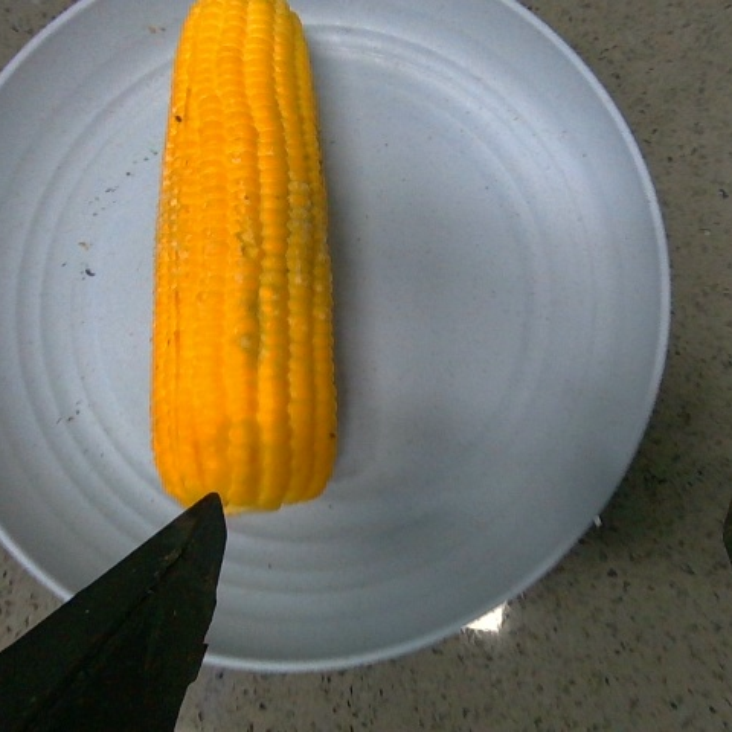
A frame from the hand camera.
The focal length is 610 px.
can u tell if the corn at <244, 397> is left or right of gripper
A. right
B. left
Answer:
B
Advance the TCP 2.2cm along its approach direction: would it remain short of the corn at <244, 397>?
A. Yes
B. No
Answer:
A
